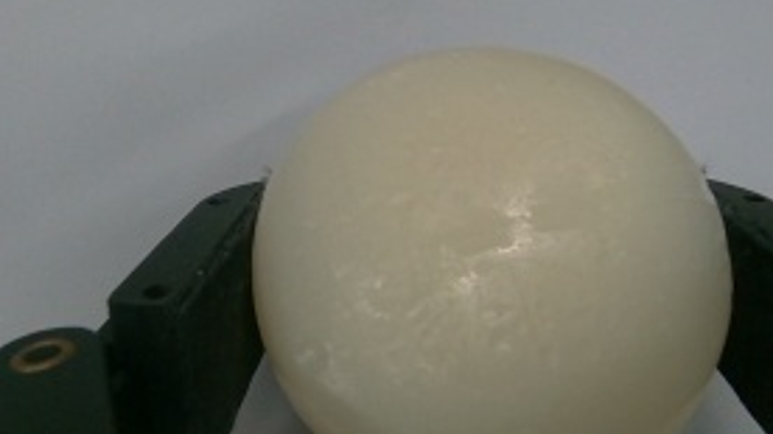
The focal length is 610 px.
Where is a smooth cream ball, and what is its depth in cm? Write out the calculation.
Location: (494, 275)
Endpoints: (256, 284), (729, 284)
Span in pixels = 729 - 256 = 473 px
Actual span ~ 5.4 cm
Distance from the camera = focal length * actual span / span in pixels = 610 * 5.4 / 473 = 7.0 cm
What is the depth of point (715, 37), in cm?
13.9
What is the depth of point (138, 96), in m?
0.128
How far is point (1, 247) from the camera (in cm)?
11.3
